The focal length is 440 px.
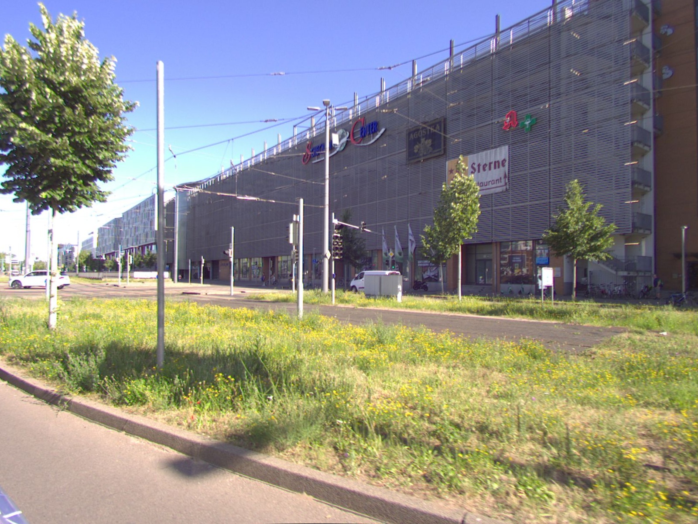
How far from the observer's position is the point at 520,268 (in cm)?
3940

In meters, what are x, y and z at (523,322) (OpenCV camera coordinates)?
(5.99, 2.02, 15.44)

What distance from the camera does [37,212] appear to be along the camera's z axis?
341 inches

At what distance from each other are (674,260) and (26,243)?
61.8 m

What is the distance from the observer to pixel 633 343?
10.7m

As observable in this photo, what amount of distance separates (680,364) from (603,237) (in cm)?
2184

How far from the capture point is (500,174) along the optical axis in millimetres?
40398

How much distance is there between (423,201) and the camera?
48328mm

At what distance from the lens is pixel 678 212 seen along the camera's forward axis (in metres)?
35.1

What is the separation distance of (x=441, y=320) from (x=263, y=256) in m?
64.1

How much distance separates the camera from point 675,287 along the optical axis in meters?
35.2

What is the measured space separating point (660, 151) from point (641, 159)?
8.51ft

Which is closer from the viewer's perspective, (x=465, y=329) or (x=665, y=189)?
(x=465, y=329)

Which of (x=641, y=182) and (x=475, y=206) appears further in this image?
(x=641, y=182)

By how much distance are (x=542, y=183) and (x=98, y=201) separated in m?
35.9

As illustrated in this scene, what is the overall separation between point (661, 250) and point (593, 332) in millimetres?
28945

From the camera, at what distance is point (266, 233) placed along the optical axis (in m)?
78.0

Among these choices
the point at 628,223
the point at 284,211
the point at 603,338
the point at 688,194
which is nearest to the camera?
the point at 603,338

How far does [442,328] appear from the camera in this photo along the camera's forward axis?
523 inches

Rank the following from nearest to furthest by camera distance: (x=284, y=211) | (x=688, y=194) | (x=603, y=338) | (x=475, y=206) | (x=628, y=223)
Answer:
1. (x=603, y=338)
2. (x=475, y=206)
3. (x=628, y=223)
4. (x=688, y=194)
5. (x=284, y=211)

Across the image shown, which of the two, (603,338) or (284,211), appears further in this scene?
(284,211)

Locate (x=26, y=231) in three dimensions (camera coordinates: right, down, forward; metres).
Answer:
(-35.82, -3.28, 46.23)

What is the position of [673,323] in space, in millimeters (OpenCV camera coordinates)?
(9184, 1685, 12965)
